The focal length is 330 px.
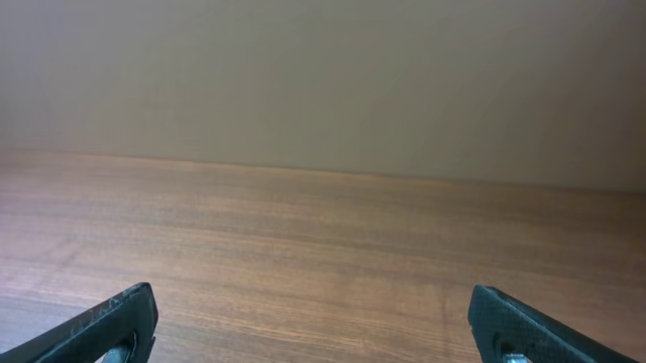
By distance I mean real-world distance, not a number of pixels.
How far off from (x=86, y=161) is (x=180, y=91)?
0.27 meters

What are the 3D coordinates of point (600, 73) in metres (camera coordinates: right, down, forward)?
(0.426, -0.163, 0.493)

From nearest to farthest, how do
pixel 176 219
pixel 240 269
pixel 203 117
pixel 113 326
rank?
pixel 113 326 → pixel 240 269 → pixel 176 219 → pixel 203 117

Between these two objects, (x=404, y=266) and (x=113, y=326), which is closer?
(x=113, y=326)

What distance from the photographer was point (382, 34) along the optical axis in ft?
1.71

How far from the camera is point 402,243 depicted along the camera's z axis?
0.43 meters

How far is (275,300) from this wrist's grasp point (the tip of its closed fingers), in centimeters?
26.6

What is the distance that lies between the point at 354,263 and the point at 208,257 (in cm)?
17.9

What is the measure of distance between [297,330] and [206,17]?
51.6 cm

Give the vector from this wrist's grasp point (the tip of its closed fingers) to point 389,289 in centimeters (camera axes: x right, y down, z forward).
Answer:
(7.5, 8.4, 26.1)

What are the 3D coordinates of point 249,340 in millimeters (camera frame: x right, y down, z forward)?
(-64, 146, 297)

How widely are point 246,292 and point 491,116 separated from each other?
47.4 cm

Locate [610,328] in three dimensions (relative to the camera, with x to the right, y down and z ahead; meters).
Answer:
(0.277, 0.141, 0.310)

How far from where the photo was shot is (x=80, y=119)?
69.0 cm

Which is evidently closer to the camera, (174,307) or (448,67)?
(174,307)

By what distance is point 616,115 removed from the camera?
515mm

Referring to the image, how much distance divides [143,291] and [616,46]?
2.162 feet

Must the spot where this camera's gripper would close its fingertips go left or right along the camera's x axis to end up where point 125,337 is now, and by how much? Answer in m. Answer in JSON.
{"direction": "left", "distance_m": 0.047}

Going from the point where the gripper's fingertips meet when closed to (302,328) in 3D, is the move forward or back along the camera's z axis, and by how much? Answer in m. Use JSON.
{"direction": "forward", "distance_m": 0.215}

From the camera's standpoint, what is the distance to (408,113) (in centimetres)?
56.7

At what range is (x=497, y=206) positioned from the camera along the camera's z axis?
518 mm

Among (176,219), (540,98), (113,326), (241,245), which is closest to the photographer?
(113,326)

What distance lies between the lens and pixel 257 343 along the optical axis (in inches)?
11.62

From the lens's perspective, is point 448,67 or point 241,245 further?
point 448,67

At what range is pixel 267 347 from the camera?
29.1cm

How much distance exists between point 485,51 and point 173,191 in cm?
55.7

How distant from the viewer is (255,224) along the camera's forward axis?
1.544 ft
